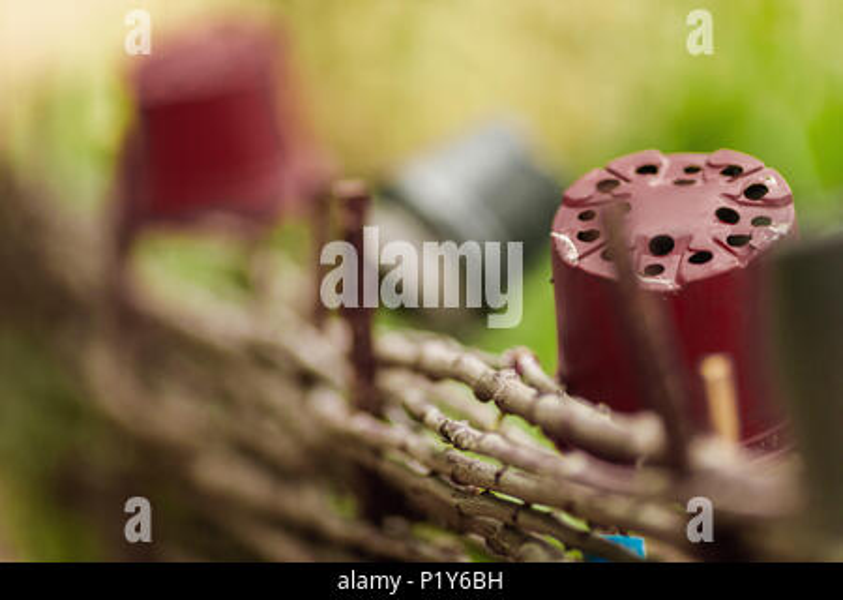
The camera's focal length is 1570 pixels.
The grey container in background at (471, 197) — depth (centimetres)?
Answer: approximately 101.3 cm
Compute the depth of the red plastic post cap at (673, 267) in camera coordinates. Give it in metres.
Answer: approximately 0.615 m
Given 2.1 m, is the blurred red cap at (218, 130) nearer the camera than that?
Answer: yes
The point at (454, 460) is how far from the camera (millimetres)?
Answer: approximately 674 mm
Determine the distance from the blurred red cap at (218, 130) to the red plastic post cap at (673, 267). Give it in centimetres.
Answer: approximately 47.1 cm
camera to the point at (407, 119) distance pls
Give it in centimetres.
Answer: approximately 132.6 cm
